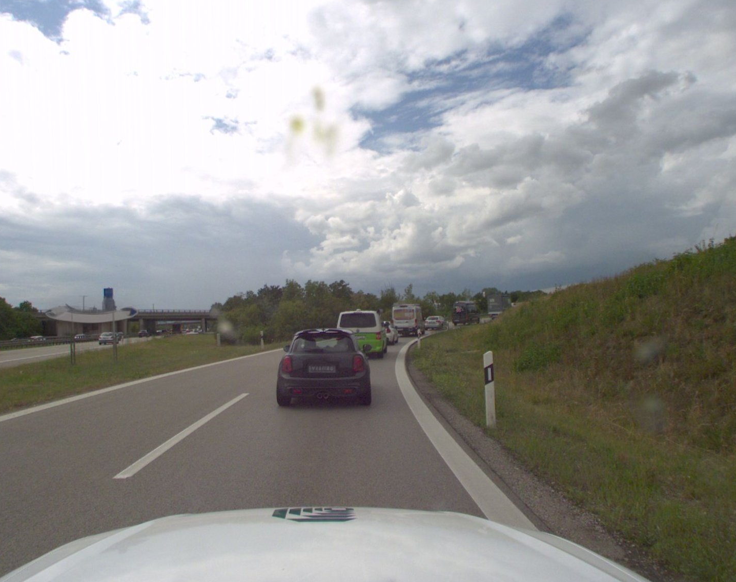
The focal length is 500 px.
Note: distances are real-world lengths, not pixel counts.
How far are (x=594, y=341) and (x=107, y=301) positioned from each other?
64.2 feet

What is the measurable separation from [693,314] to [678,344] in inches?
49.5

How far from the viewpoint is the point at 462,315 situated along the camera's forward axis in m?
61.0

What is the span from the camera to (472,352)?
21427 mm

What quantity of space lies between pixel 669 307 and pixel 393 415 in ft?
26.5

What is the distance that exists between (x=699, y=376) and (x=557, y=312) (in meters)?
9.98

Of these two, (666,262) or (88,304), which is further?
(88,304)

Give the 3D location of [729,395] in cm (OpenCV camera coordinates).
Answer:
(513, 151, 785)

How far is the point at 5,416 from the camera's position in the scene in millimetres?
7661

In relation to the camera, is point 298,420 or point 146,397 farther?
point 146,397

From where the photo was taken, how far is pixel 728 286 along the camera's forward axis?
11.6 metres

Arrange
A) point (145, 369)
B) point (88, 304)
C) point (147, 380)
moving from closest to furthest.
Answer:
1. point (147, 380)
2. point (145, 369)
3. point (88, 304)

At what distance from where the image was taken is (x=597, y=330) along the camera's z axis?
14596mm

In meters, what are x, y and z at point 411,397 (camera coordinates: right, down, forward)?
(0.80, 2.10, 9.98)

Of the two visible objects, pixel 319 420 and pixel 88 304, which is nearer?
pixel 319 420

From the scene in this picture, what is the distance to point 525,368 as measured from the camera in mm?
15636

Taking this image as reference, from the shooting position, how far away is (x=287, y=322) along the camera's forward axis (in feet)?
176

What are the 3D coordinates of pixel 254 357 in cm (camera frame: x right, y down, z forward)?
(-522, 294, 2165)

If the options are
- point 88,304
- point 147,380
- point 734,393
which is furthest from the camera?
point 88,304

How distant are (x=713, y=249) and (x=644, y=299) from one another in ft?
6.51

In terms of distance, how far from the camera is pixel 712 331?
10.0 metres

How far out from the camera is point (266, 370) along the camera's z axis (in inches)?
612

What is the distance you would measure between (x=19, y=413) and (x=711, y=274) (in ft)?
50.1
